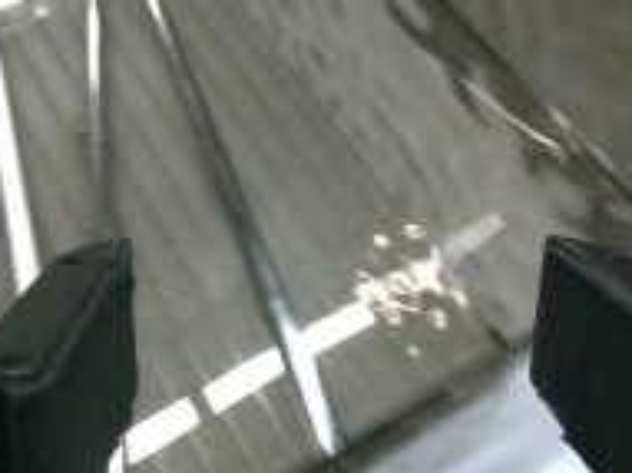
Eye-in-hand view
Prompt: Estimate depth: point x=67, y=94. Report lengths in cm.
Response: 23.4

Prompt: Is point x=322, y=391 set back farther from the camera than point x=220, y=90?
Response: No.

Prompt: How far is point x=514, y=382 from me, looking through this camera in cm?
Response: 20.5

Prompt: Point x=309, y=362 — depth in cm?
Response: 19.9

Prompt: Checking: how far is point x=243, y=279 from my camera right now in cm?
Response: 20.9

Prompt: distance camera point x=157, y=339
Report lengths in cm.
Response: 19.7

